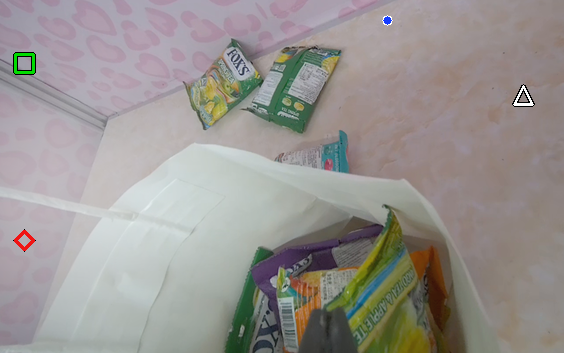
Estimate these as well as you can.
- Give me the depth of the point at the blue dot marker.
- The depth is 452mm.
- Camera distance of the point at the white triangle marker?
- Estimated at 303mm.
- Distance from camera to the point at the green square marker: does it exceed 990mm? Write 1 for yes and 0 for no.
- 0
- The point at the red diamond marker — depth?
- The point at the red diamond marker sits about 760mm away.
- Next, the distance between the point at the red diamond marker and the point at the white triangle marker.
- roughly 984mm
